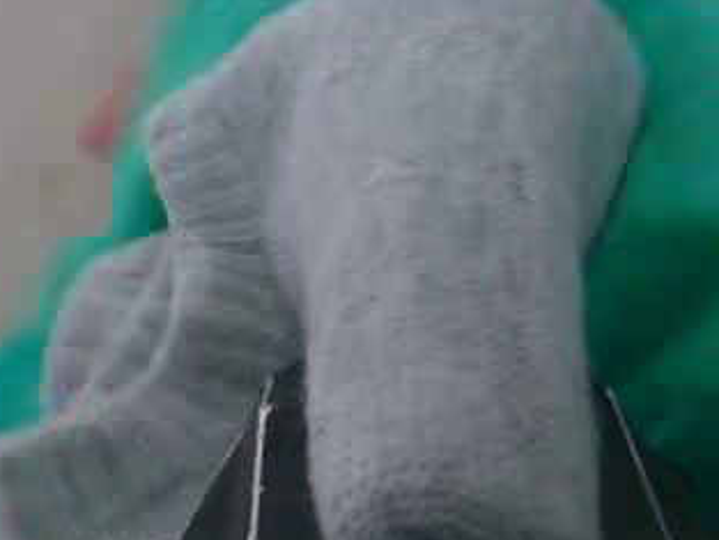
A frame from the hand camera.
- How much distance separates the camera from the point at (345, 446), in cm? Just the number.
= 6.0
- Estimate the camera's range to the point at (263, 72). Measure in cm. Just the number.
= 10.0
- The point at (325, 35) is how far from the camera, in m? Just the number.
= 0.094
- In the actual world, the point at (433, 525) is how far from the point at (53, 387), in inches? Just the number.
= 2.6
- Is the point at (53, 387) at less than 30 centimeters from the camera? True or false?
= true
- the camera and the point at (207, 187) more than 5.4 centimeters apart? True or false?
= true
